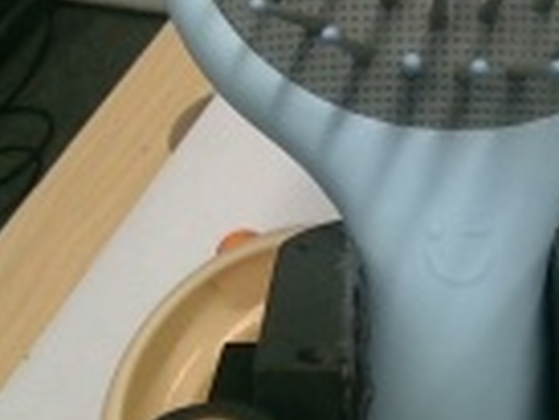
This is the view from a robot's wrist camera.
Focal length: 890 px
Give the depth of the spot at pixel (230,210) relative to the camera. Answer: About 39.1 centimeters.
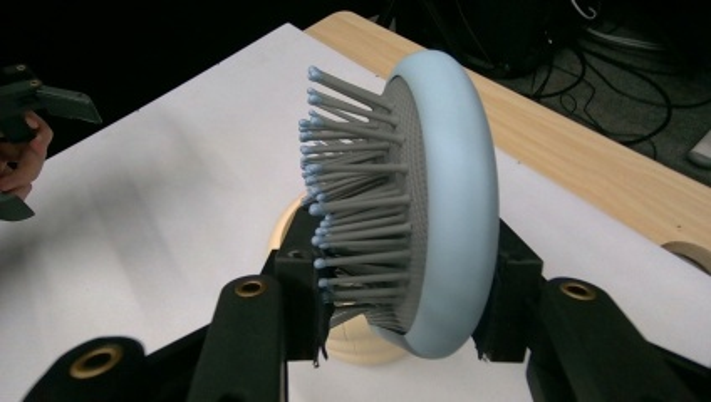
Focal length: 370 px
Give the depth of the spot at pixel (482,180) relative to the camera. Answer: About 6.6 centimeters.
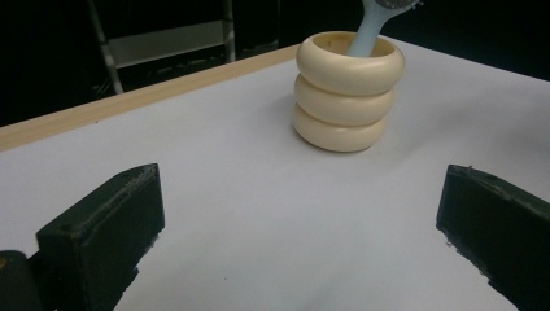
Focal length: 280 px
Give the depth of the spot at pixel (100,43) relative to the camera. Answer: About 133.2 centimeters.
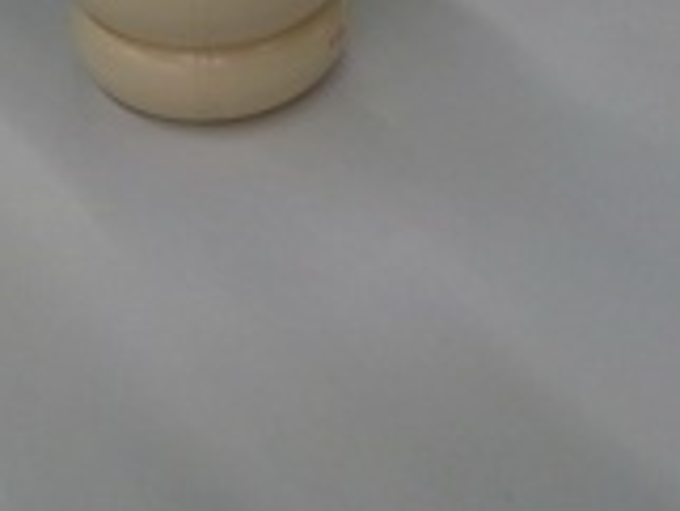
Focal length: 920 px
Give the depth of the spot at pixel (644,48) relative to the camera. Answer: About 35.9 centimeters.
